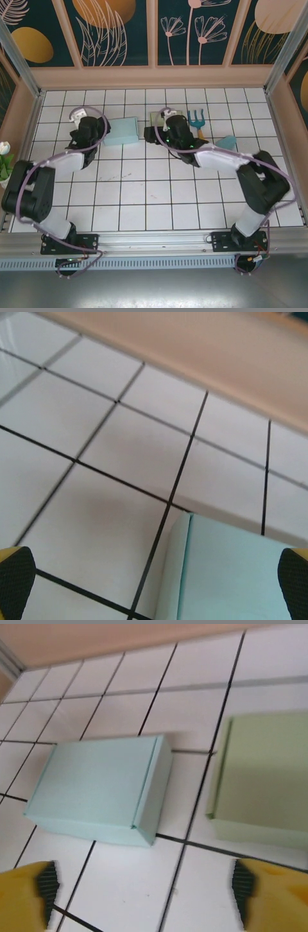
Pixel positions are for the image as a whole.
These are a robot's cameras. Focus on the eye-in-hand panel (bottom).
If the gripper moves 0.23 meters in the direction it points, is it still short of the green box near x=280, y=774, or not? Write 1 for yes and 0 for no.
0

What left-right shift would put the TCP in line with the green box near x=280, y=774 (metres)? A rough figure will do. Leave out the unit. Count right as positive.
0.10

